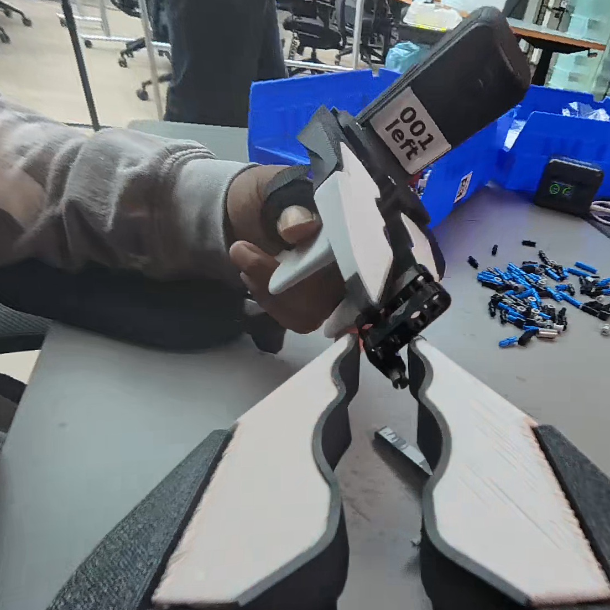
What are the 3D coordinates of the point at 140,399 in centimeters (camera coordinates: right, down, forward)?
(-9.3, 5.9, 27.8)

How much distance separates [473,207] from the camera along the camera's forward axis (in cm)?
57.8

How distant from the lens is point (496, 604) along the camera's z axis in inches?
2.13

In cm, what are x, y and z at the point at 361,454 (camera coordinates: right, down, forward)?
(3.4, 8.7, 24.3)

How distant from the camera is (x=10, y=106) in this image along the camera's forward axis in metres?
0.35

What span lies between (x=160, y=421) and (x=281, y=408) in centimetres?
18.4

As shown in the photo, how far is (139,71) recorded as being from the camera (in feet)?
13.50

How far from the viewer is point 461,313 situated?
0.37 m

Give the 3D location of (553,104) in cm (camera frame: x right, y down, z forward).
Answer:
(44.2, -34.3, 78.5)

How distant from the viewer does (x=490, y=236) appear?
1.655 ft

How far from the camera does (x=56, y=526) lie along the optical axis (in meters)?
0.21

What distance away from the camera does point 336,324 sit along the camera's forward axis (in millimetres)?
211

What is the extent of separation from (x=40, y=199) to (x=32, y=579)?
22.4cm

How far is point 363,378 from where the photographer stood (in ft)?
0.98

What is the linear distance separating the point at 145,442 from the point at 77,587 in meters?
0.20
